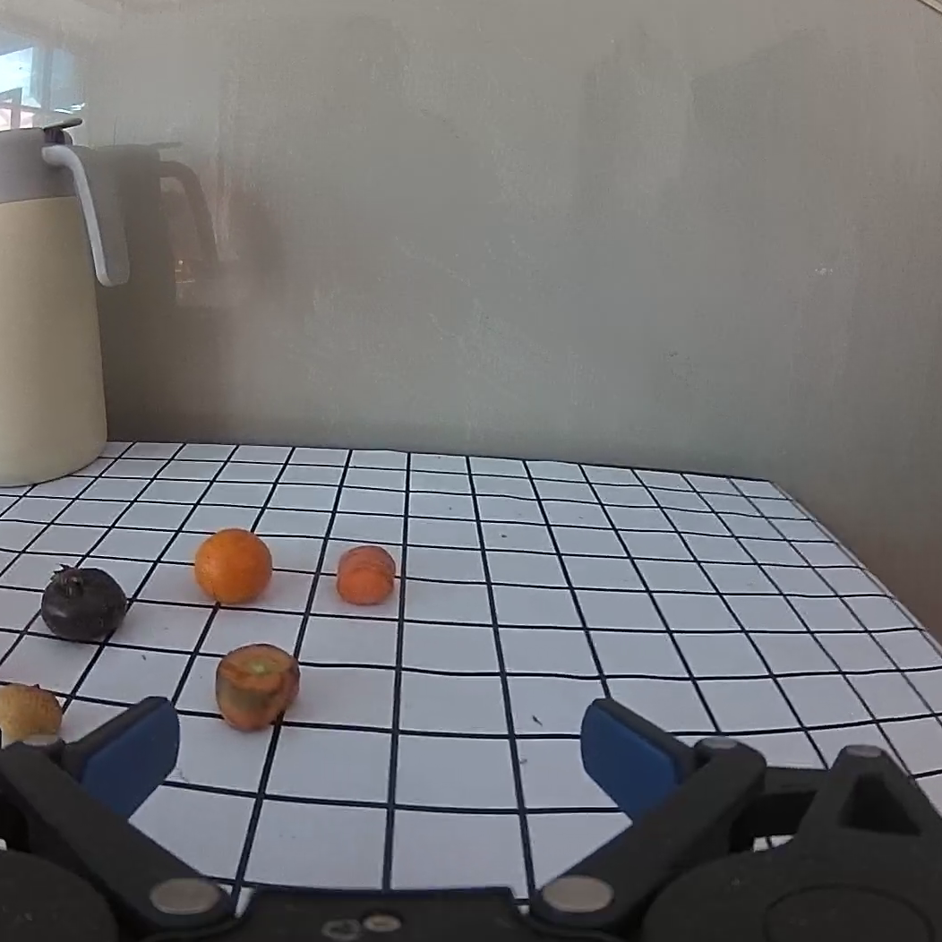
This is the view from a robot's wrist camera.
the larger orange fruit at (232, 559) measured width: 40 mm
the tall cream jug distance to camera: 391 mm
